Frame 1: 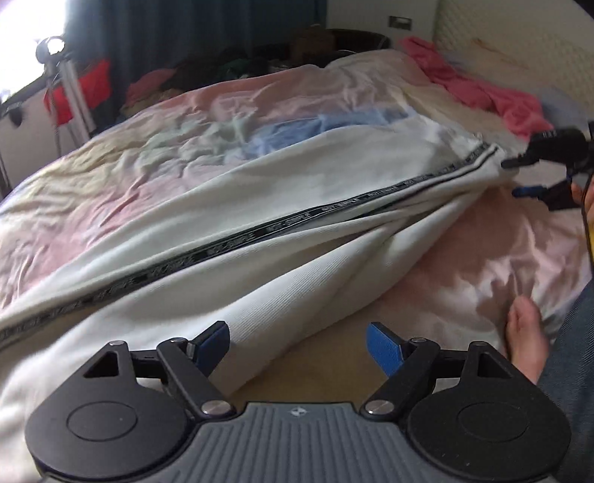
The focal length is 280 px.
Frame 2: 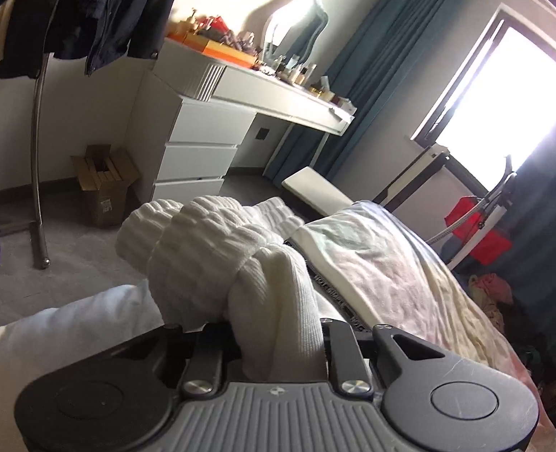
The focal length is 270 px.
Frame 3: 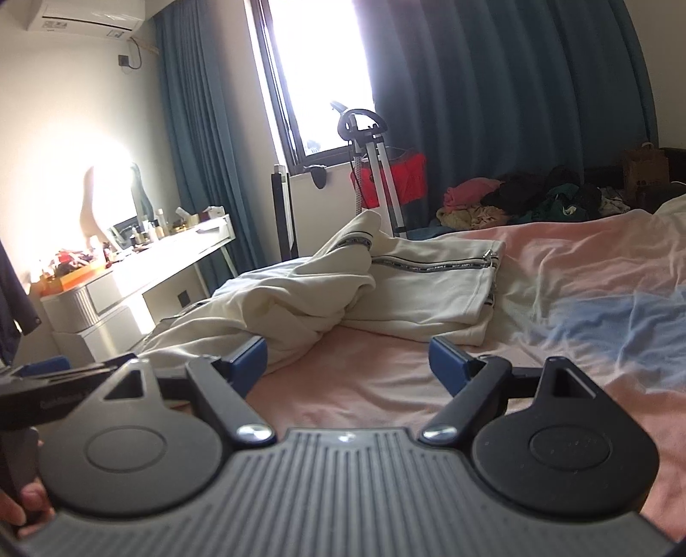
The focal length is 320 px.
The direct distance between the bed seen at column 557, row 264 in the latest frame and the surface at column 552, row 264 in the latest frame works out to 0.9 centimetres.
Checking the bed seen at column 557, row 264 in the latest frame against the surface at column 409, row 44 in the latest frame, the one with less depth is the bed seen at column 557, row 264 in the latest frame.
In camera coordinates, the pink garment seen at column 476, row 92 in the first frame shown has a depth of 67.9 centimetres.
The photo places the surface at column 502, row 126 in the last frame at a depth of 139.8 centimetres.
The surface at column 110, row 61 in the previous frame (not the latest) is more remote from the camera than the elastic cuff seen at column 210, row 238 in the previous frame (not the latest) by 46.2 centimetres.
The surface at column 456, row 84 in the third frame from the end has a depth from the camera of 72.0 centimetres.
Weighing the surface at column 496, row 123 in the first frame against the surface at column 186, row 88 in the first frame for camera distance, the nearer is the surface at column 496, row 123 in the first frame.
